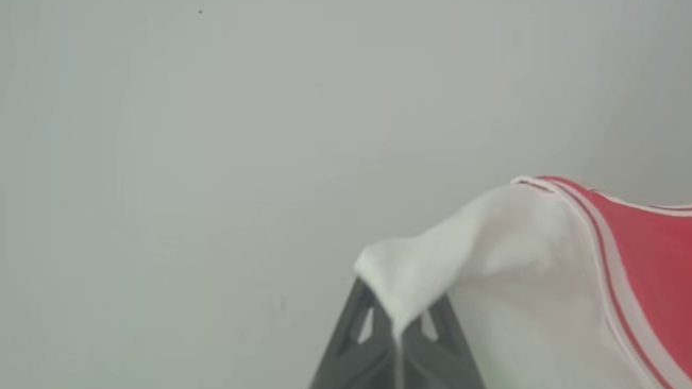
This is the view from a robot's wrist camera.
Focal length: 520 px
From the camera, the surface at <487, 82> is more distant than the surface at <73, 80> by eight centimetres.
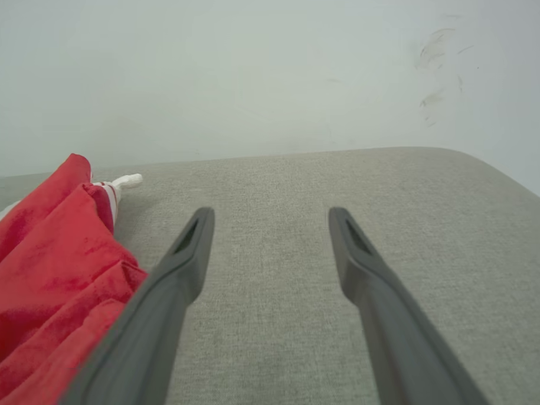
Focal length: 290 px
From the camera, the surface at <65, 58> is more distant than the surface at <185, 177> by thirteen centimetres.
